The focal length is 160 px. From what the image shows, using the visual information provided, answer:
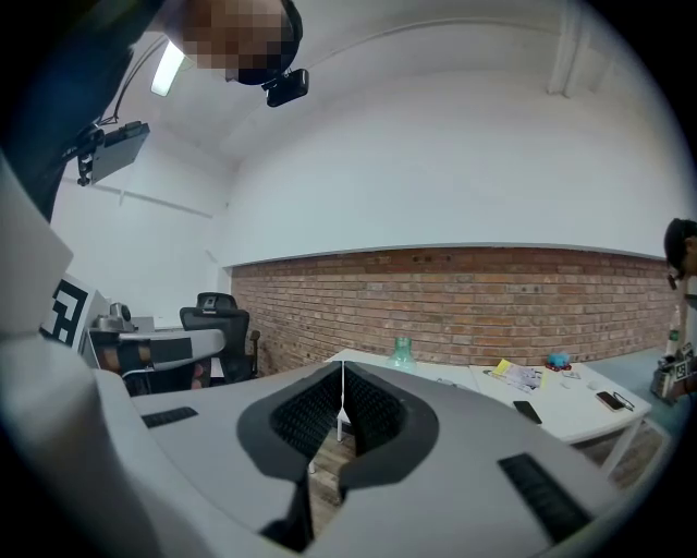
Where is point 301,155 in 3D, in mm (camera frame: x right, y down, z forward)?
(-419, -1245, 1321)

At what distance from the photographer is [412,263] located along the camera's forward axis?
3.180ft

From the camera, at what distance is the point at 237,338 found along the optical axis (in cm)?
108.8

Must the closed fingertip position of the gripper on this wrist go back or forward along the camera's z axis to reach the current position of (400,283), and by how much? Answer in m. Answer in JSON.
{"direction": "forward", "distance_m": 0.893}

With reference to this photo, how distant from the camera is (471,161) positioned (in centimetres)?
67.0

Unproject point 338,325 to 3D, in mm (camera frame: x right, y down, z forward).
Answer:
(-49, 302, 1199)

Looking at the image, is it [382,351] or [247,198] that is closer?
[382,351]

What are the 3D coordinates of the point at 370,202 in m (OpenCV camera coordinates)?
(0.164, -0.518, 0.965)

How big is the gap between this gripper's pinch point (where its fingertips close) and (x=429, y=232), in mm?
887

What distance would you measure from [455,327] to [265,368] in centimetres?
186.4

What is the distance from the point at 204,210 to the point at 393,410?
9.287 feet

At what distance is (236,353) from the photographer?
1.113m

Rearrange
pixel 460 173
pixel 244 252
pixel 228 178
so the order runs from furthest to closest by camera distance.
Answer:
1. pixel 228 178
2. pixel 244 252
3. pixel 460 173

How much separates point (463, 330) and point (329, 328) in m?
0.905

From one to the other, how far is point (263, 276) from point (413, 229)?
154.7cm

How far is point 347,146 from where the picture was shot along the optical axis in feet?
3.502

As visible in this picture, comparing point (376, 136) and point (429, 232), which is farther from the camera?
point (376, 136)

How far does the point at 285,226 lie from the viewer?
1.336m

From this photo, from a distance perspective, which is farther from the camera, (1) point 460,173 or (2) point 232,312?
(2) point 232,312

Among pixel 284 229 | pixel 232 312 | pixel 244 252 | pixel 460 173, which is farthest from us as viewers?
pixel 244 252

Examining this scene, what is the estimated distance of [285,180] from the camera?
1397mm

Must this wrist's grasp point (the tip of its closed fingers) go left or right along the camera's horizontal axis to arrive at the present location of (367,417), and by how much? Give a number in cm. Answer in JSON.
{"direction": "right", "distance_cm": 1.9}

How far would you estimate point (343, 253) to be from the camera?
1103 mm

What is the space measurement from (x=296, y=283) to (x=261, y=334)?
0.771m

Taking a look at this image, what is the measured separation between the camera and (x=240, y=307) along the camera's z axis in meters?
1.938

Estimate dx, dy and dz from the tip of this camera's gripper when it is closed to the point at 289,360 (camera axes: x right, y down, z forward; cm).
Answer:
(-51.8, 66.1, 133.1)

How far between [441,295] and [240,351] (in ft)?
4.882
